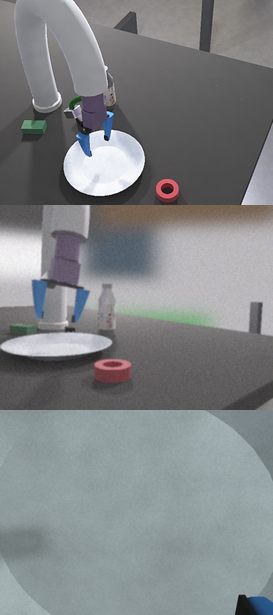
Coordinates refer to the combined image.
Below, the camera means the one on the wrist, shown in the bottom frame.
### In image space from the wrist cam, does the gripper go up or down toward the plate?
Up

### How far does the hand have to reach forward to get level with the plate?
Around 5.9 centimeters

